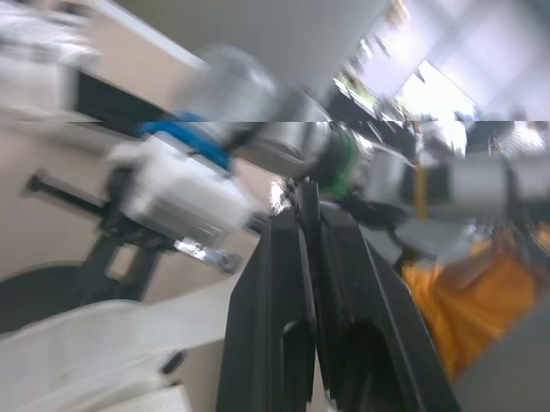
In the real scene, the spot at [48, 184] and the spot at [71, 111] are separated by 0.193m, point to point.
Between the spot at [48, 184] and the spot at [298, 136], the lens is nearest to the spot at [48, 184].
Looking at the spot at [175, 198] and the spot at [356, 238], the one further back is the spot at [175, 198].
Seen from the camera, the spot at [321, 166] lies at a depth of 0.292m.
The depth of the spot at [337, 396] is 0.064m.
Relative to the camera, the spot at [71, 111] sits at a depth of 0.327m.
